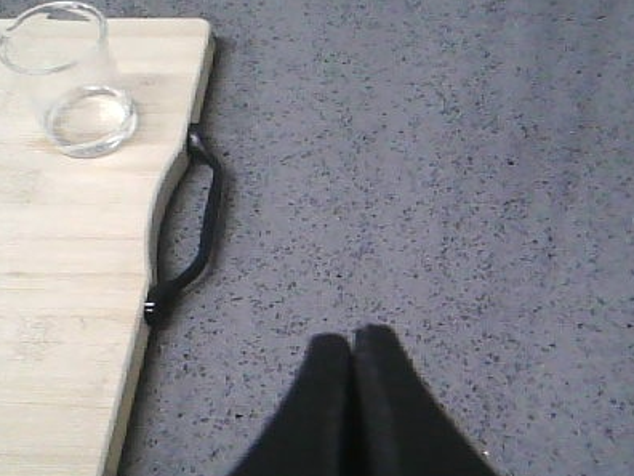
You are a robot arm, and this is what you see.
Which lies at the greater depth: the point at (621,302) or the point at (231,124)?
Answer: point at (231,124)
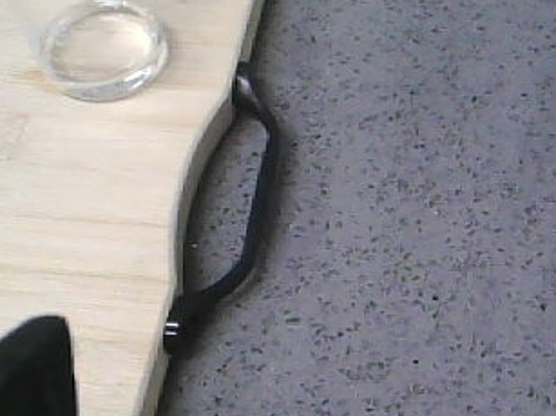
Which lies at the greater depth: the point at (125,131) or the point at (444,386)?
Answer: point at (125,131)
